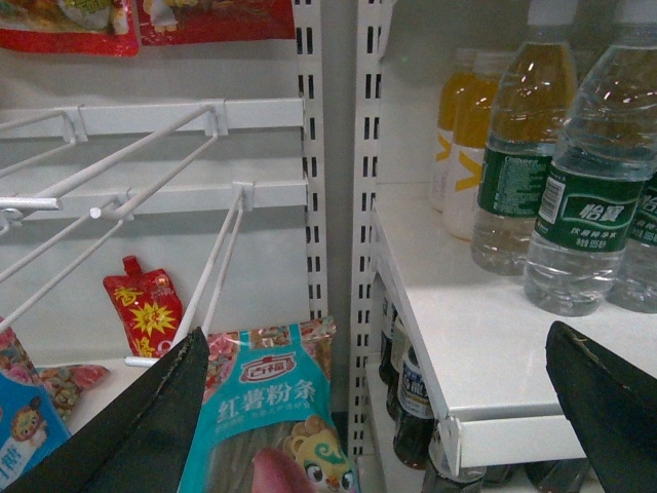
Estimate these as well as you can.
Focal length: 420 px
The point at 640,102 lies at roughly 26 cm from the camera.
The point at 551,89 sits 31 cm from the camera.
The camera is separated from the point at 264,343 by 61 cm.
The 3D distance between the point at 551,89 and the point at 446,38 comes to 20 cm.
Seen from the camera, the point at 22,62 lies at a depth of 42 cm.
